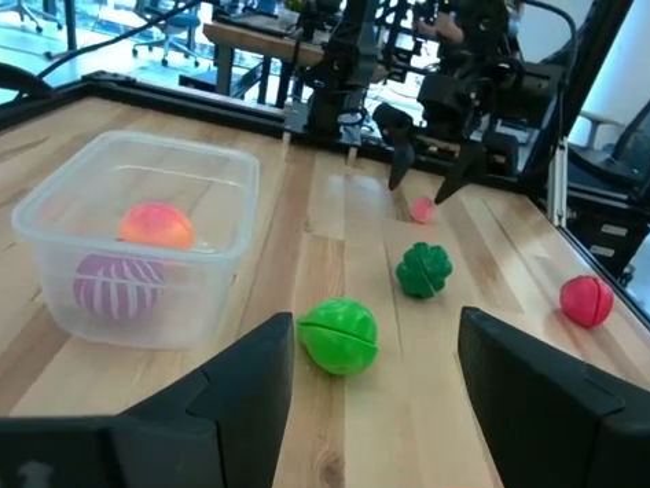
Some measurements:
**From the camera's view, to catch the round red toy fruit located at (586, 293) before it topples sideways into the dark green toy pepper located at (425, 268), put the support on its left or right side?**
left

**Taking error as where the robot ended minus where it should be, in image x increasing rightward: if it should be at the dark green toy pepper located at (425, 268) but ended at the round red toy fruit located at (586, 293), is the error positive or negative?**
positive

